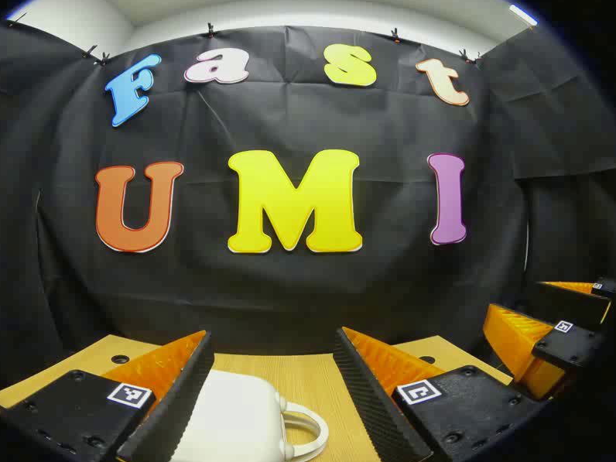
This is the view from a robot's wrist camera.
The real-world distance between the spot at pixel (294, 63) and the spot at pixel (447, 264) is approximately 0.825 meters.
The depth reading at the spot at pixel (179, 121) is 0.561 meters.
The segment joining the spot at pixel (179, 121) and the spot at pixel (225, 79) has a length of 0.204 meters.
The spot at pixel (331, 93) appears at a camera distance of 0.609 meters.
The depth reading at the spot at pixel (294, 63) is 0.597 meters.
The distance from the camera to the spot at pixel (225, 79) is 0.574 meters.
